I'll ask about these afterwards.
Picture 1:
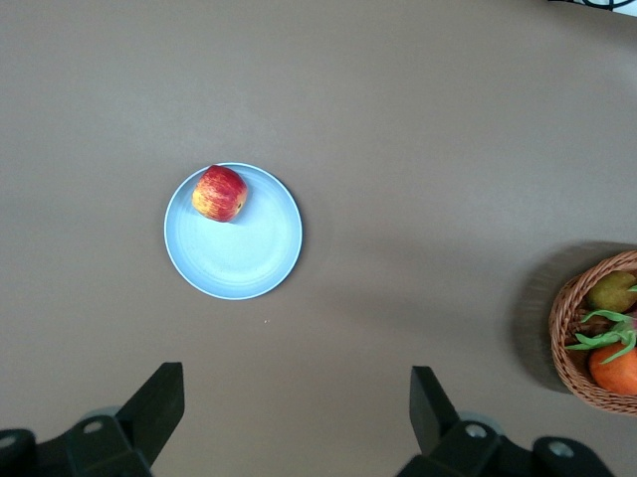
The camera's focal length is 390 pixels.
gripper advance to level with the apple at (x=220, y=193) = 349 millimetres
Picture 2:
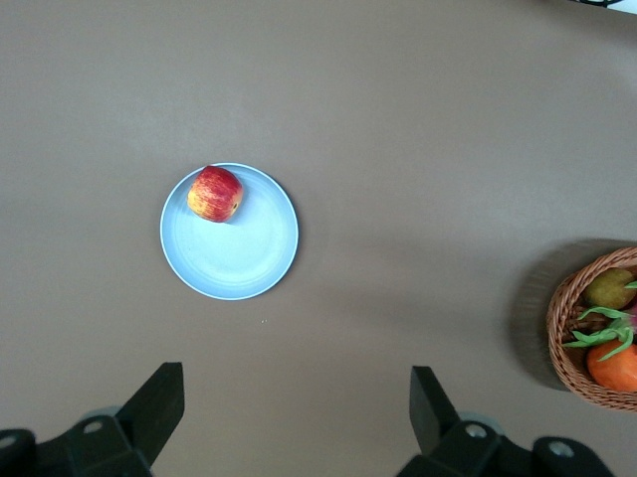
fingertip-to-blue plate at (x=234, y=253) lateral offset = left 122 millimetres
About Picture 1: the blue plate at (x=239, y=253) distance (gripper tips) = 434 millimetres
